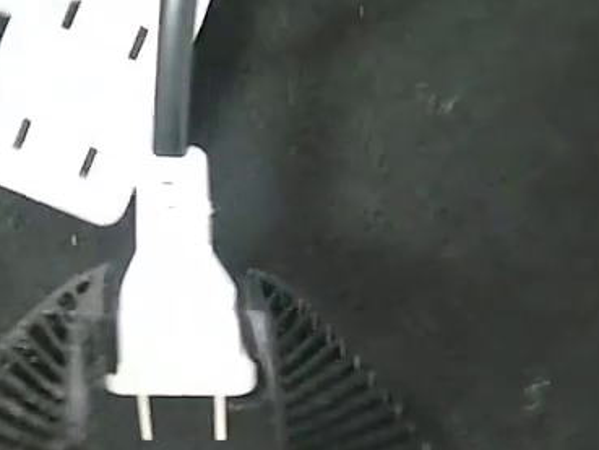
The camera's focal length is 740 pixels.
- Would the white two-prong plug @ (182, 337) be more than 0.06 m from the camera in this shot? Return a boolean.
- True
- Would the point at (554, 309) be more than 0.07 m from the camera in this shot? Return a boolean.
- True
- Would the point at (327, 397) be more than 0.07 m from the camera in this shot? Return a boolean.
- True
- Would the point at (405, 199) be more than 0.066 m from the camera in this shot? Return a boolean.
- True
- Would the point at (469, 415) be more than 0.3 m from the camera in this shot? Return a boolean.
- False
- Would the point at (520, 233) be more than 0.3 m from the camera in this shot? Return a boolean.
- False
